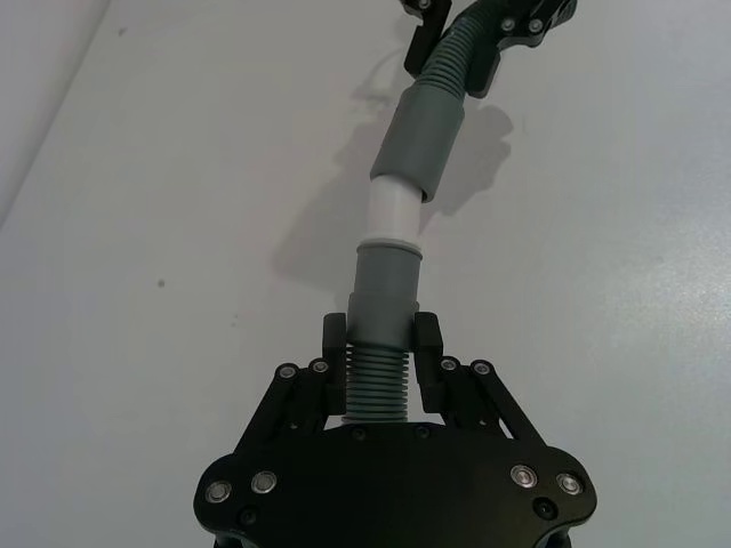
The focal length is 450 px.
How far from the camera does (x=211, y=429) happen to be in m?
0.238

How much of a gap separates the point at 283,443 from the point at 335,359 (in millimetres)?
44

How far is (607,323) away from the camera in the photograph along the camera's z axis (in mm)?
207

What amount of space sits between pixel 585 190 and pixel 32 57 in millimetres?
460

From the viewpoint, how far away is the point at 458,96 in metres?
0.177

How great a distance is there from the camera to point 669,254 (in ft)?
0.691

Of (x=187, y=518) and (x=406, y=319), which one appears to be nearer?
(x=406, y=319)

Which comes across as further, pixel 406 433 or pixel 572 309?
pixel 572 309

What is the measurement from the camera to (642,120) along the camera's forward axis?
23.8 centimetres

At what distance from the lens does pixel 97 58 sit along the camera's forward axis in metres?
0.425

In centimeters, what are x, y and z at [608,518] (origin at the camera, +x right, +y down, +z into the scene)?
(9.6, 9.6, 17.6)

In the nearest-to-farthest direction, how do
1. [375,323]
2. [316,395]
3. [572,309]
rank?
[316,395]
[375,323]
[572,309]

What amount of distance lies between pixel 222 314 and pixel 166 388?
5.2 cm

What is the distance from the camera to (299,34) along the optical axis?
354 millimetres

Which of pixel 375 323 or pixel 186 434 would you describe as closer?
pixel 375 323

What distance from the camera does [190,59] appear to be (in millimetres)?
381

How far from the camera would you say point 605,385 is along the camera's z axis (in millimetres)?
196

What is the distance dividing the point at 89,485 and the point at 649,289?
11.93 inches

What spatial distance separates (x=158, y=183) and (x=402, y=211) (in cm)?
23.5

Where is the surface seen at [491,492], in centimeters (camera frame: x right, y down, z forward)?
(2.8, 4.8, 9.9)

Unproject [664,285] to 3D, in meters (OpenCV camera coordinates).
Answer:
(0.139, 0.005, 0.206)

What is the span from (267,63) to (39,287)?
0.775 feet

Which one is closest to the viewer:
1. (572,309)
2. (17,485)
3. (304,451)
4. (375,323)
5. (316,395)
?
(304,451)
